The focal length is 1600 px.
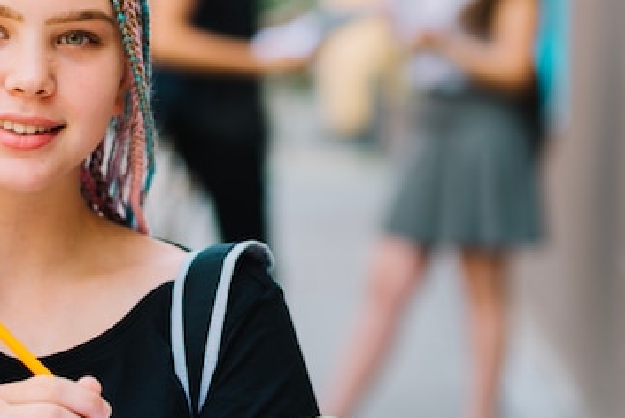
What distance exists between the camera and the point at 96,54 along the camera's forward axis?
1.78 m

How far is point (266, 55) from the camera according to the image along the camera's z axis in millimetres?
5001

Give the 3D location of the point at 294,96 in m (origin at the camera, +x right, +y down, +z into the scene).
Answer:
(-0.52, -3.30, 47.14)

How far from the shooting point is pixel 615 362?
510 cm

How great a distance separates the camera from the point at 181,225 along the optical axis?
17.6ft

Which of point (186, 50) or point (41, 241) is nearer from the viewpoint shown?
point (41, 241)

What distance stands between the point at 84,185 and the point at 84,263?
154 millimetres

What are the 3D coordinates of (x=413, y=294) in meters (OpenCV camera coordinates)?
(0.34, 0.29, 5.47)

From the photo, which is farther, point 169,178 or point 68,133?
point 169,178

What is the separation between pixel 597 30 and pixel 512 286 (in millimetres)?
3164

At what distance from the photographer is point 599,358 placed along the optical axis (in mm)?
5452

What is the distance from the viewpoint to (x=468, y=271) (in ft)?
18.0

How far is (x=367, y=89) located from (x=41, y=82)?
22156 millimetres

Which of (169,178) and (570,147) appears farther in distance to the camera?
(570,147)

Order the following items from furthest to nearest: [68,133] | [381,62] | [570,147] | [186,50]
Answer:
[381,62]
[570,147]
[186,50]
[68,133]

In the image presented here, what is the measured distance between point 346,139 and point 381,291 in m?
20.0

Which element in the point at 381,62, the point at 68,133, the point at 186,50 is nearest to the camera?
the point at 68,133

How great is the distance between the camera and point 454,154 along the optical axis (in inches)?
212

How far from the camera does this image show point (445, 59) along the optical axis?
17.5 ft

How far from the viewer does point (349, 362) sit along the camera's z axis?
5418mm

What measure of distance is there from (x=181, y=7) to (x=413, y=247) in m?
1.16

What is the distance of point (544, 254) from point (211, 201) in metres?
2.54

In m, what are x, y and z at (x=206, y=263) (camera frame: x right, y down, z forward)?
(-0.12, 0.06, 1.85)
